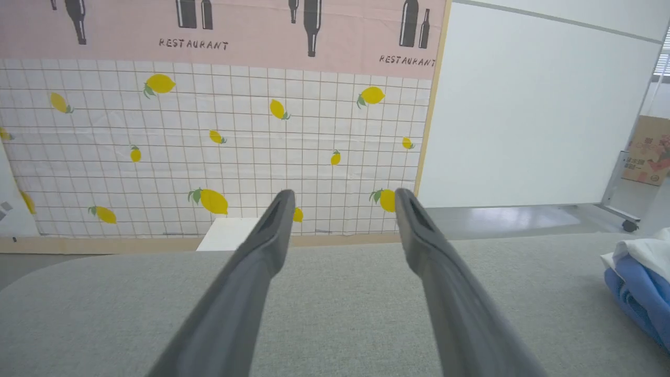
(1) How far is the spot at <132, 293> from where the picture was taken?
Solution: 28.5 centimeters
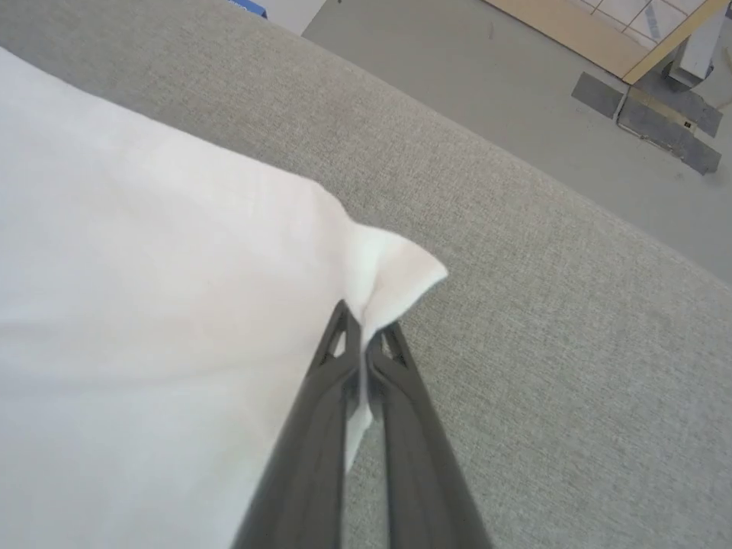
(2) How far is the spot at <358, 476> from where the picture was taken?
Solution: 13.7 centimeters
